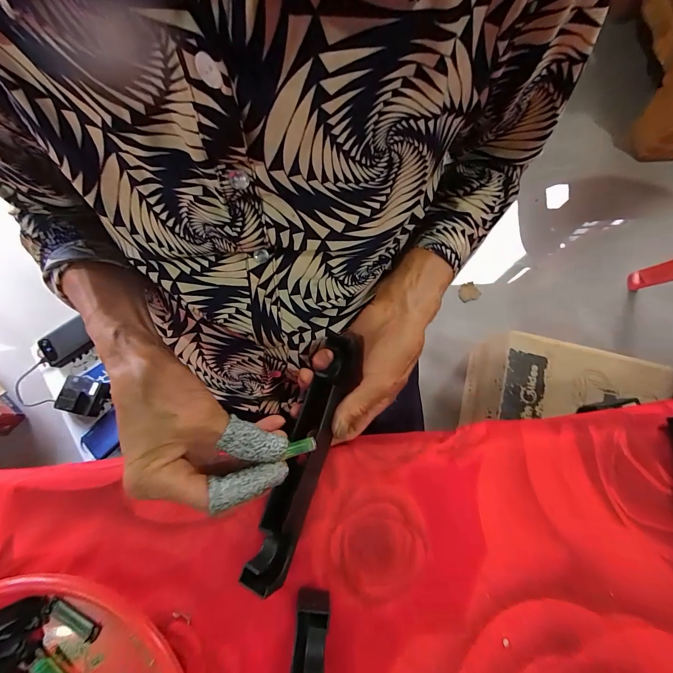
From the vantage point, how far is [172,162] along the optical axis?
0.581 ft

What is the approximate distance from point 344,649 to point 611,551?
0.235 m

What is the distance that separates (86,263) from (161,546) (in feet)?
0.797

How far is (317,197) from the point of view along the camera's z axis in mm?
204

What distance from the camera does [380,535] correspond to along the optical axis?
263 millimetres

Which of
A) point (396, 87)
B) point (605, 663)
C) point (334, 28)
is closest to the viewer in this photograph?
point (334, 28)

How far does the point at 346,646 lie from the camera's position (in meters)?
0.241

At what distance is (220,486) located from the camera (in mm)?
192

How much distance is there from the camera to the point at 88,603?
0.245 metres

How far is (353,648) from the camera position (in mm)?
241

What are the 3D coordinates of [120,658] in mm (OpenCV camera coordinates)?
(-160, 238, 234)

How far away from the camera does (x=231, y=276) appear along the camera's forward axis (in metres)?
0.255

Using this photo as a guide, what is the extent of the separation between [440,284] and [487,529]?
21.4 cm

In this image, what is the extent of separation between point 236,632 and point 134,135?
336 millimetres

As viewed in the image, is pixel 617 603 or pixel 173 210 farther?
pixel 617 603

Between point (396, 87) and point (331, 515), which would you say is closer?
point (396, 87)

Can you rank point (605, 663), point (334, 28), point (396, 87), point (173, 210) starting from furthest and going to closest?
point (605, 663)
point (173, 210)
point (396, 87)
point (334, 28)

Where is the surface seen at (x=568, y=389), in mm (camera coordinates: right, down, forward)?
(448, 102, 612)

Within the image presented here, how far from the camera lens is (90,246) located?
0.270 metres

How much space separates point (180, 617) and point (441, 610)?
204 mm

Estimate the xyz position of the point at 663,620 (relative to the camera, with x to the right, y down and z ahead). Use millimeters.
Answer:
(263, 228, 255)

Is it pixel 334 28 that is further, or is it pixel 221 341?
pixel 221 341

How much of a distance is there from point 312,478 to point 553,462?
218mm
